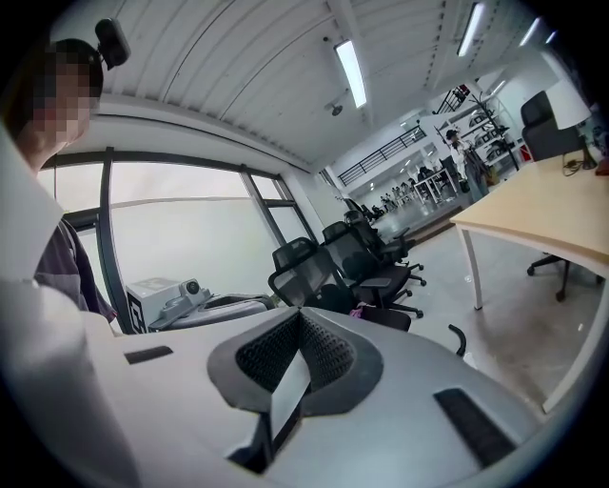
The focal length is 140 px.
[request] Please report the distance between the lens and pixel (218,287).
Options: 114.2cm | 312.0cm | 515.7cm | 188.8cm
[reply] 114.2cm
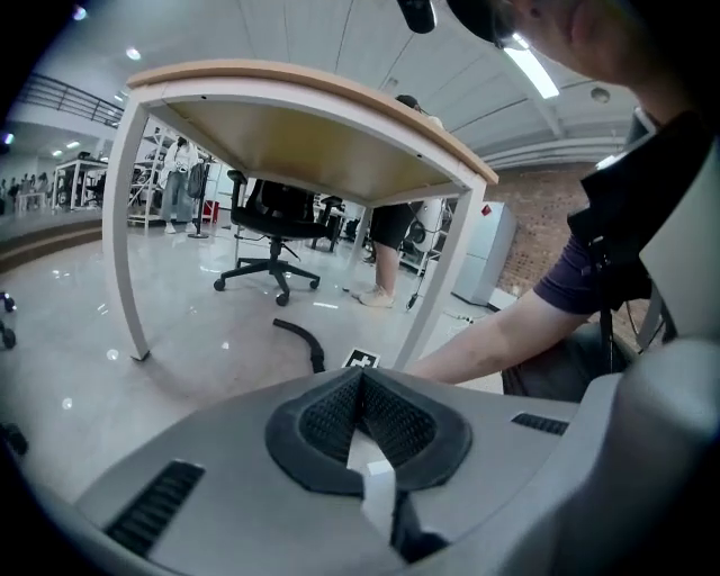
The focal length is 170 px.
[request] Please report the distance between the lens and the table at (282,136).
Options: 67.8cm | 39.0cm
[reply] 39.0cm
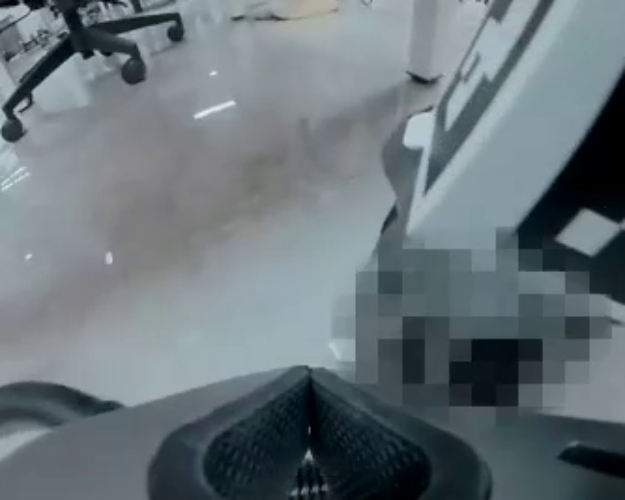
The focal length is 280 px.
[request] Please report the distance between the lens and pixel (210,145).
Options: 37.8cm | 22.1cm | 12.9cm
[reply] 37.8cm
